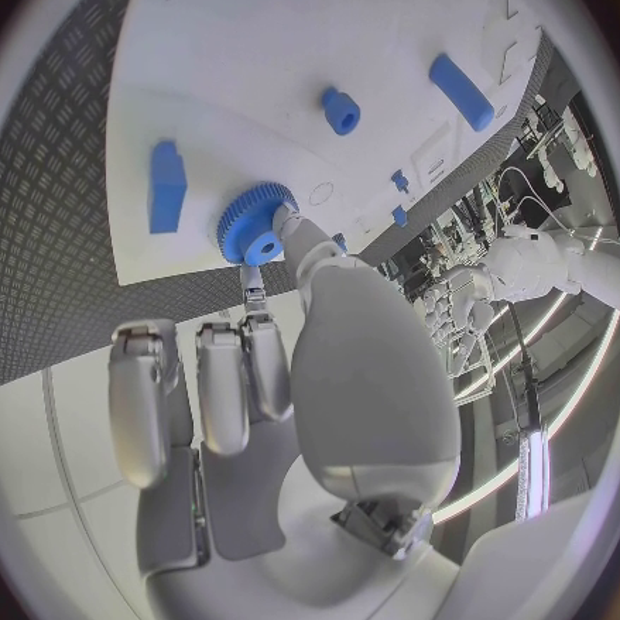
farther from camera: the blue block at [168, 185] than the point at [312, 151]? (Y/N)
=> N
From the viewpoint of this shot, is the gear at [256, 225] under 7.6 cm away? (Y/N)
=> N
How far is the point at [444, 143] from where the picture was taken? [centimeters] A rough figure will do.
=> 15
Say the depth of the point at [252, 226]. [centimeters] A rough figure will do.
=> 11
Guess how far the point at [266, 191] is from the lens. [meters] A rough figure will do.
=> 0.11
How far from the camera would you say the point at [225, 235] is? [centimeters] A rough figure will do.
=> 11
